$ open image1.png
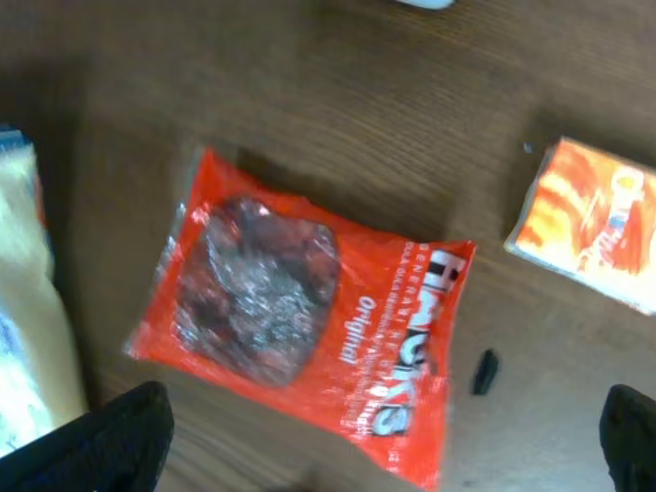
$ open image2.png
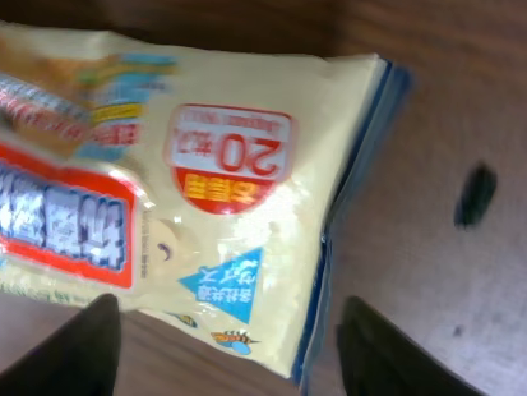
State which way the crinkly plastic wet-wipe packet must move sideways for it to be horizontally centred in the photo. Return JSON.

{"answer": "right"}

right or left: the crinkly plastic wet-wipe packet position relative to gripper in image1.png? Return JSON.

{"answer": "right"}

